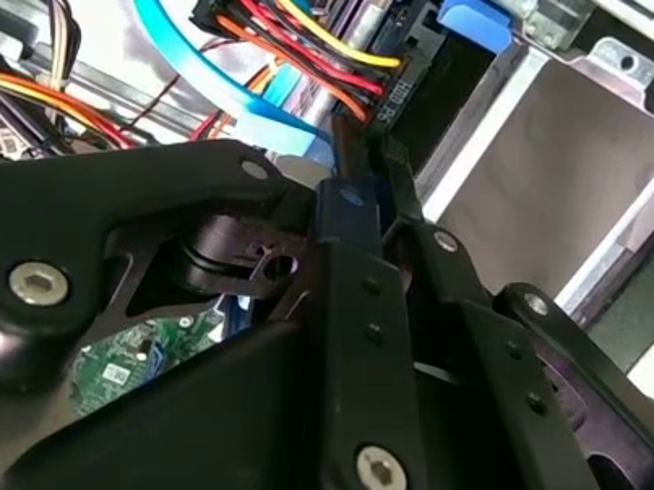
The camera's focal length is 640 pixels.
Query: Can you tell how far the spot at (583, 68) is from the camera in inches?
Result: ~6.3 in
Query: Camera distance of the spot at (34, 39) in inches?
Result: ~11.3 in
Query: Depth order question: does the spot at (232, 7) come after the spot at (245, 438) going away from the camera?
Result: Yes
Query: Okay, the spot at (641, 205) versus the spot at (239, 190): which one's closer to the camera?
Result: The spot at (239, 190)
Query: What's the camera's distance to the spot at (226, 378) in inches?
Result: ~3.1 in
